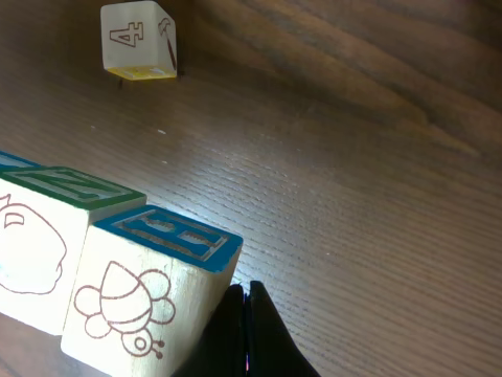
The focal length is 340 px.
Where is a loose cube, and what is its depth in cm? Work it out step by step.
Position in the image: (139, 39)
Opposite edges: (102, 44), (176, 38)
Span in pixels = √((176 − 102)² + (44 − 38)²) = 74 px
Real span ≈ 3.8 cm
Depth = focal length × real span ÷ span in pixels = 340 × 3.8 ÷ 74 = 17.5 cm
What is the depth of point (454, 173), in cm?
17.2
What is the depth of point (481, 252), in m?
0.173
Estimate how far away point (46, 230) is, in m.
0.081
